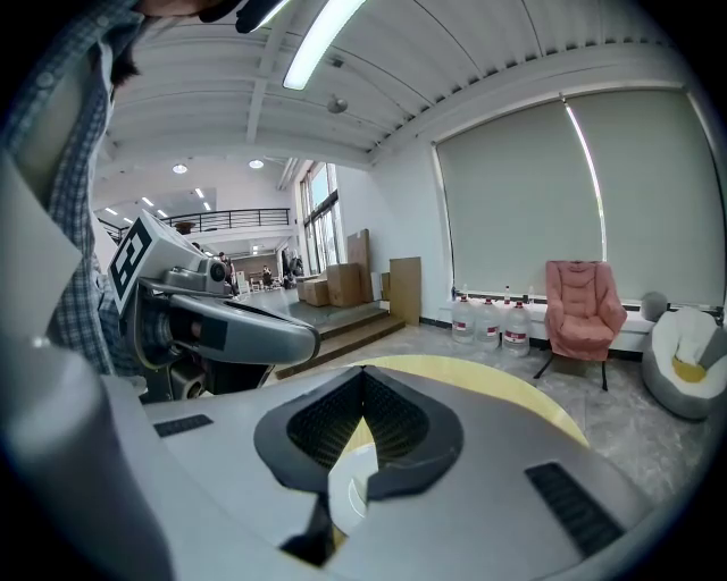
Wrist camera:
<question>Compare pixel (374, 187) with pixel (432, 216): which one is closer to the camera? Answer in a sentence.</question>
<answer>Measured from the camera, the closer of pixel (374, 187) and pixel (432, 216) is pixel (432, 216).</answer>
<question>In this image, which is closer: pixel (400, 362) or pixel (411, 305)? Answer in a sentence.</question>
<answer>From the camera's viewpoint, the closer of pixel (400, 362) and pixel (411, 305) is pixel (400, 362).</answer>
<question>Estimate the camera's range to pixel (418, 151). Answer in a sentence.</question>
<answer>Pixel (418, 151) lies at roughly 6.3 ft from the camera.</answer>
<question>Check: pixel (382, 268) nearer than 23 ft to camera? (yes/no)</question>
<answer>Yes.</answer>
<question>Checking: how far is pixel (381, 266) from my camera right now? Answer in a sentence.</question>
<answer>Pixel (381, 266) appears at a camera distance of 9.5 ft.</answer>
